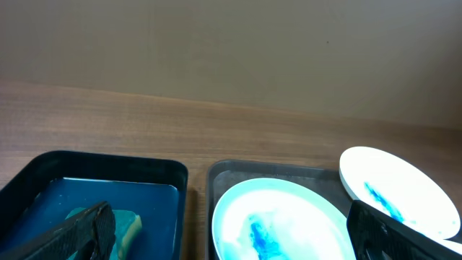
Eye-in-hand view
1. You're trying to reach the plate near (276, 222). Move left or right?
Right, that's it.
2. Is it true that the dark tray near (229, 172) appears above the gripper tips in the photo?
Yep.
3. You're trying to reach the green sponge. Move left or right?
Left, that's it.
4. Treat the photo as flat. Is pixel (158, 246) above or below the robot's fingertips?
Pixel (158, 246) appears below the robot's fingertips in the photo.
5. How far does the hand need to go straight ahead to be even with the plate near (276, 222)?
About 15.1 cm.
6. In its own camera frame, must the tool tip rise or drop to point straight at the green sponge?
Down, in its own frame.
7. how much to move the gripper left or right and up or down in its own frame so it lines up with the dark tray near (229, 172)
It's 0.3 cm left and 15.6 cm down in the gripper's frame.
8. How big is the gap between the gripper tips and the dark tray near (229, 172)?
That's about 28.8 cm.
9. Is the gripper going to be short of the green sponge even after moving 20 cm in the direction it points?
nope
